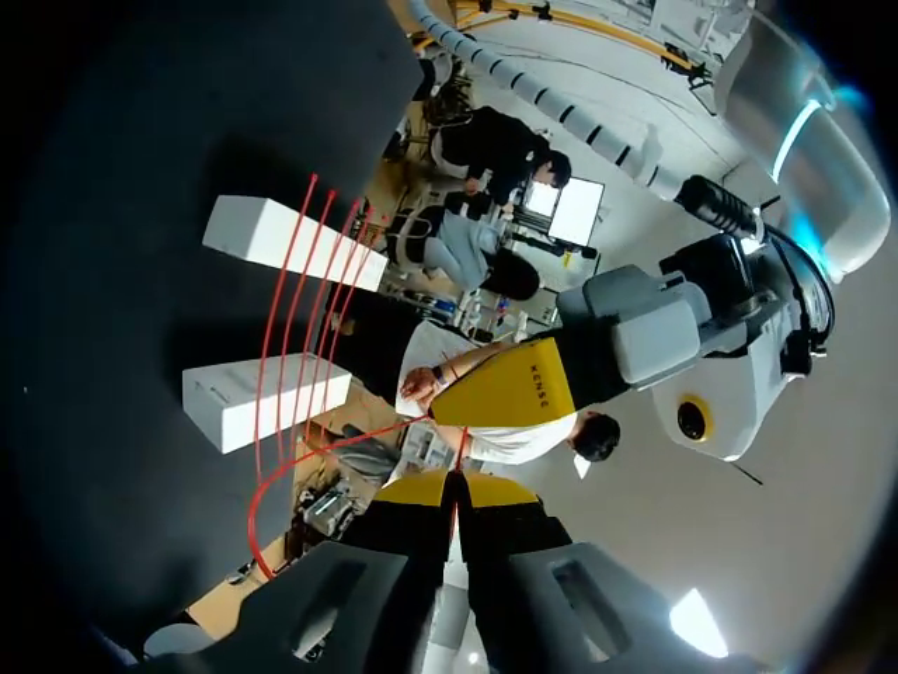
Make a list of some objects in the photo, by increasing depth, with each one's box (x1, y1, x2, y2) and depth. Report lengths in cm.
white rectangular box: [202, 195, 387, 292], 21.0 cm
white rectangular box: [182, 354, 351, 454], 24.5 cm

